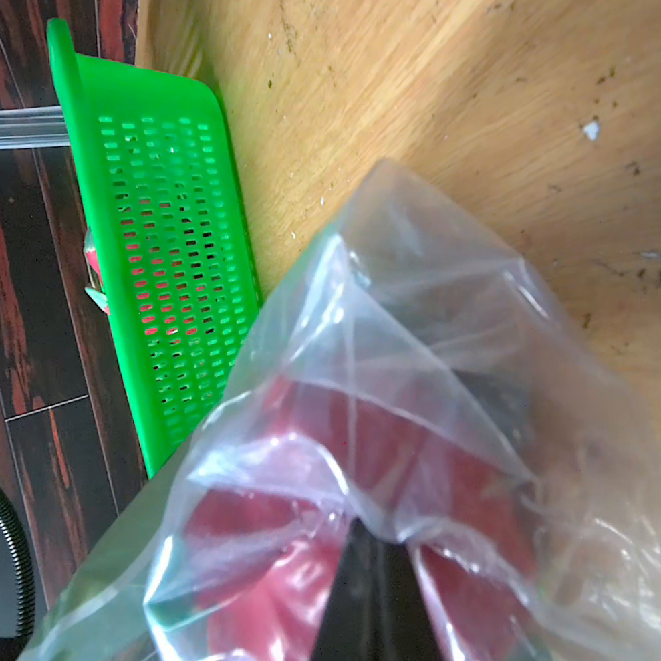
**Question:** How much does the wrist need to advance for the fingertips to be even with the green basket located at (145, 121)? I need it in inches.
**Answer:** 9.2

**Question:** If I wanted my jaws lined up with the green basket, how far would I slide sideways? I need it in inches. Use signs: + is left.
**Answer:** 5.5

